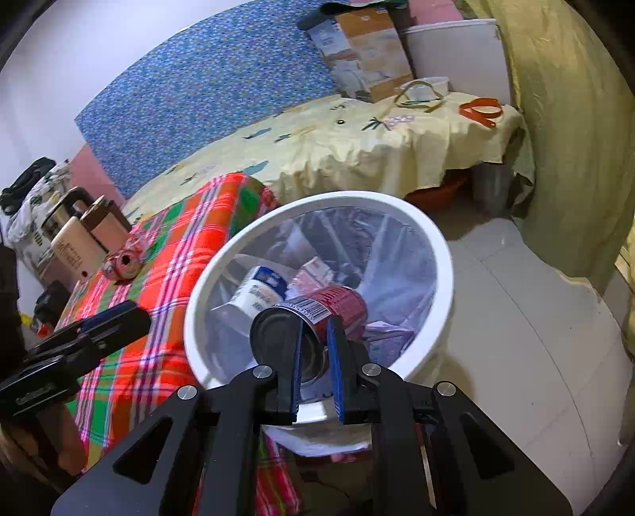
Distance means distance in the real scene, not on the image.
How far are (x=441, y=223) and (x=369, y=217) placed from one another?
2.499 ft

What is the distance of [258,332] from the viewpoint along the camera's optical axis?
138 millimetres

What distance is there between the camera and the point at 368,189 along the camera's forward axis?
23.76 inches

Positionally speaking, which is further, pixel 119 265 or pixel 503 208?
pixel 503 208

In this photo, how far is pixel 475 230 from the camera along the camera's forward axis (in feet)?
2.562

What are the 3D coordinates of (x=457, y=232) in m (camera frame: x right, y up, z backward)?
(0.561, 0.120, -0.804)

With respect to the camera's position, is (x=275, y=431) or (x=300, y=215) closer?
(x=275, y=431)

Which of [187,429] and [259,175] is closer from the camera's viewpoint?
[187,429]

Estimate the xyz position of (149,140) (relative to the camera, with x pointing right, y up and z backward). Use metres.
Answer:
(-1.026, 0.789, -1.167)

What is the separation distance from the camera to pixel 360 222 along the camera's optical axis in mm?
275

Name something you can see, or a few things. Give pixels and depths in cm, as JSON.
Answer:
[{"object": "cup", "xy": [260, 290], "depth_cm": 22.2}, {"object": "can", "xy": [341, 304], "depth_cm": 15.9}]

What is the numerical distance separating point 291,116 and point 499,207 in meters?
1.098

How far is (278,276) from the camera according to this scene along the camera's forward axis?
241 mm

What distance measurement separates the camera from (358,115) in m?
0.785

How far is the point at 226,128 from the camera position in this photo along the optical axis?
126.7 centimetres

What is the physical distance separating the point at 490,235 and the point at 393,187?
1.600 ft

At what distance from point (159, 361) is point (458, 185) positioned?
3.313 feet

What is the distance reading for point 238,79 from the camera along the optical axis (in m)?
1.083
